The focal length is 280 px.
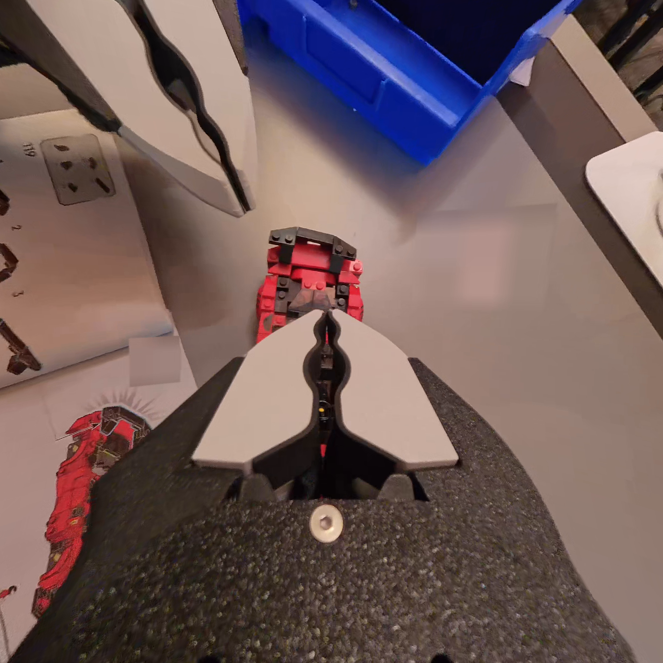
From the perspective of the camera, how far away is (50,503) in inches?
6.20

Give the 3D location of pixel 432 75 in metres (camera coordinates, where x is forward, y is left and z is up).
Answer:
(0.281, -0.102, 0.259)

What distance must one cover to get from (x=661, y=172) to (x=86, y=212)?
0.559 metres

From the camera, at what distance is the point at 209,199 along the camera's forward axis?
13.8cm

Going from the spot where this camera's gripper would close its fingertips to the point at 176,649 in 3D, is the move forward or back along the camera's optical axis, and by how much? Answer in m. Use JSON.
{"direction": "back", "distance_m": 0.107}

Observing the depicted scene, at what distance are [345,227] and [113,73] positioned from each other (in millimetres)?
158

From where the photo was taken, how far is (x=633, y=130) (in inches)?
12.86

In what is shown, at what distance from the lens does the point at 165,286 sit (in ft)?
0.643

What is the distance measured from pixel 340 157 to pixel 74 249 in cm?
21.3

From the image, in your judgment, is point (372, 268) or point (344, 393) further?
point (372, 268)

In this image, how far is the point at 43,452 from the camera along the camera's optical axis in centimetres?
16.2

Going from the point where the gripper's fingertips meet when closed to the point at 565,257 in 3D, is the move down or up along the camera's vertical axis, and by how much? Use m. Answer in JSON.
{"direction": "up", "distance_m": 0.062}

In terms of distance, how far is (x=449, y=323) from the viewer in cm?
22.9

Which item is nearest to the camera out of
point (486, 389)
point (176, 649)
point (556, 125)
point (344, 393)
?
point (176, 649)

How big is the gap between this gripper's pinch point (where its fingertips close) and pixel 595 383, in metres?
0.254

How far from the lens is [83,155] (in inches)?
8.04

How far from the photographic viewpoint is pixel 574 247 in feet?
0.888

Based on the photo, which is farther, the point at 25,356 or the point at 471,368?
the point at 471,368

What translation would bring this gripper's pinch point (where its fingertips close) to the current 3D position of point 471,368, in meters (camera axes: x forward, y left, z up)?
(0.079, -0.114, -0.039)

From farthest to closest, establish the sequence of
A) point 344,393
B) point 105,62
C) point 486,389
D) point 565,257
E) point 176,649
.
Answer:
point 565,257
point 486,389
point 105,62
point 344,393
point 176,649

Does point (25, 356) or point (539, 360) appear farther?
point (539, 360)

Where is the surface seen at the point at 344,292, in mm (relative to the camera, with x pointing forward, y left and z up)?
(188, -9, 26)

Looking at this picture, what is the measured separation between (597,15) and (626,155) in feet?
7.668

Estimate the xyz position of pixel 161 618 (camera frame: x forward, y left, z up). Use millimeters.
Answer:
(40, 24, -41)

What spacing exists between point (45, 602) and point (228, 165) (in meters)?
0.247

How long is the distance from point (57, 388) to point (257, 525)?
196mm

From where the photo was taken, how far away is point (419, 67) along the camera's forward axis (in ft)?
0.920
